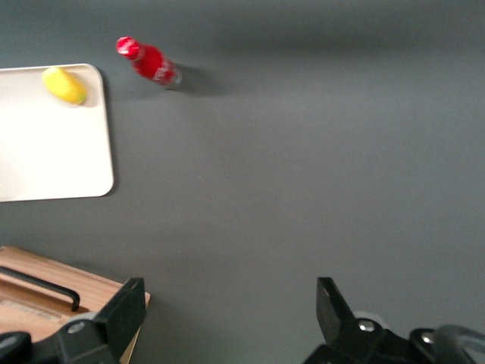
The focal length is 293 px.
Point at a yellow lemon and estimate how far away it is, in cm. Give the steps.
Pixel: (64, 85)
Opposite edges: (56, 96), (72, 75)
Span in pixels = √((72 - 56)² + (96 - 75)²) = 26 px
Physical span ≈ 5.1 cm
Depth = focal length · physical span / span in pixels = 293 · 5.1 / 26 = 57.5 cm
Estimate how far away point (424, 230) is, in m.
0.614
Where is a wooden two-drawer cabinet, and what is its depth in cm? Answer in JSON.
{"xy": [45, 288], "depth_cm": 50.8}
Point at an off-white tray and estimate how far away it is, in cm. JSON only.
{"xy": [53, 145], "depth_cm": 60.6}
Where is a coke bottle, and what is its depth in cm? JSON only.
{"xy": [149, 61], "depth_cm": 44.9}
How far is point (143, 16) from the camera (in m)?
0.569
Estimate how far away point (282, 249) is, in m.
0.625
